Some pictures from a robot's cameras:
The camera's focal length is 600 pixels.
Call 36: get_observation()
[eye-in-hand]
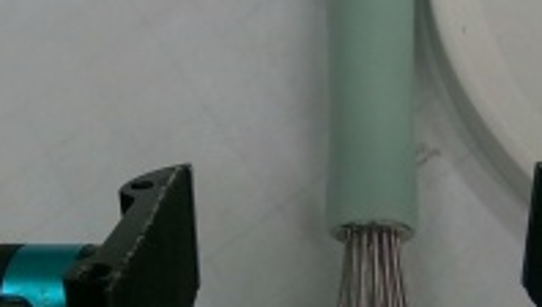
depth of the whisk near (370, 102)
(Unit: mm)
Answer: approx. 140 millimetres
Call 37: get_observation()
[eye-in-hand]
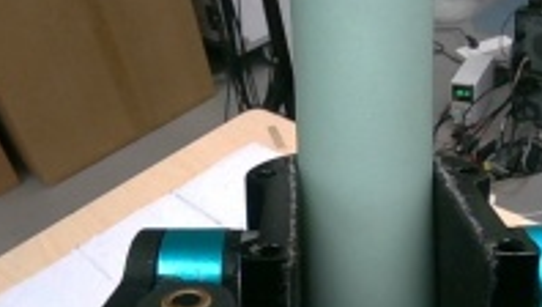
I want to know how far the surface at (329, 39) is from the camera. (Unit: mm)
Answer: approx. 88 millimetres
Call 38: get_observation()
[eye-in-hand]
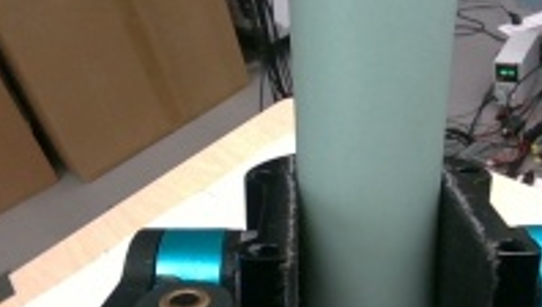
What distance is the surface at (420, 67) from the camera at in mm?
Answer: approx. 84 millimetres
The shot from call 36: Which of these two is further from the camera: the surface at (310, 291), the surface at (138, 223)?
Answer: the surface at (310, 291)
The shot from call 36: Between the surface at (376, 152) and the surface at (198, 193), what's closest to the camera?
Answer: the surface at (376, 152)
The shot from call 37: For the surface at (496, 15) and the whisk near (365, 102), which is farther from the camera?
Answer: the surface at (496, 15)
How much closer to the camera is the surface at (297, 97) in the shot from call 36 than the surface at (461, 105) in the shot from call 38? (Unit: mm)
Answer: 1709 millimetres
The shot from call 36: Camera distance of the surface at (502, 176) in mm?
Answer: approx. 148 millimetres
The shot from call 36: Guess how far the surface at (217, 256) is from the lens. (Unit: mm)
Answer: approx. 157 millimetres
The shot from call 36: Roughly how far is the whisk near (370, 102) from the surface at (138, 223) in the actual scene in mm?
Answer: approx. 76 millimetres
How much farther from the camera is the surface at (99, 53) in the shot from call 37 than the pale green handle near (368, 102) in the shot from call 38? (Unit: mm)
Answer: 2018 millimetres
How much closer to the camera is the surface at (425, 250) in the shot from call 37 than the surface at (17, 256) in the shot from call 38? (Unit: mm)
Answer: 1814 millimetres
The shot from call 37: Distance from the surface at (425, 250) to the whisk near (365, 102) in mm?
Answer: approx. 26 millimetres
